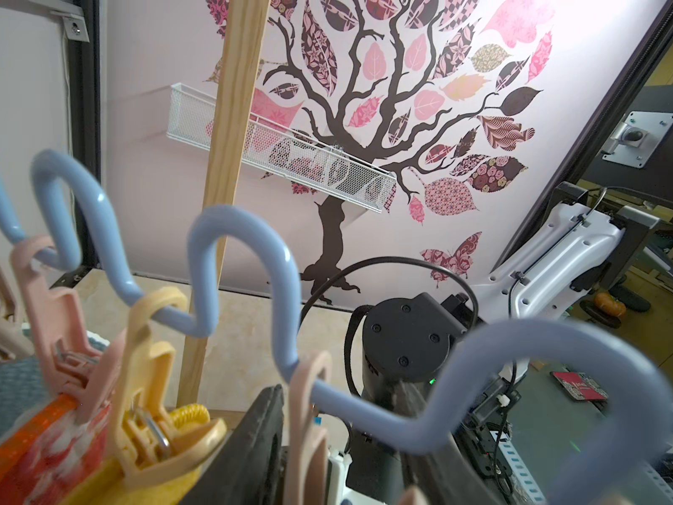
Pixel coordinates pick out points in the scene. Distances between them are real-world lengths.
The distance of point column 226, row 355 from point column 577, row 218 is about 545 millimetres.
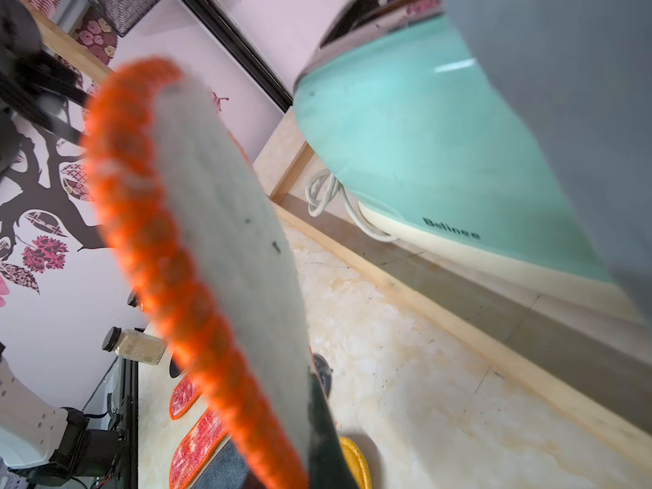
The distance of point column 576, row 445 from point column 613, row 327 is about 69 millimetres.
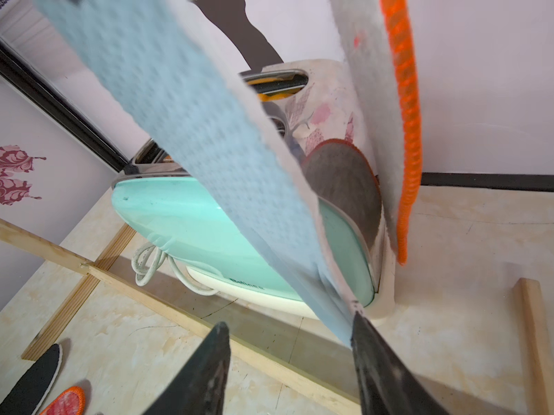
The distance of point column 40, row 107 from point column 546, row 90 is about 910 millimetres.
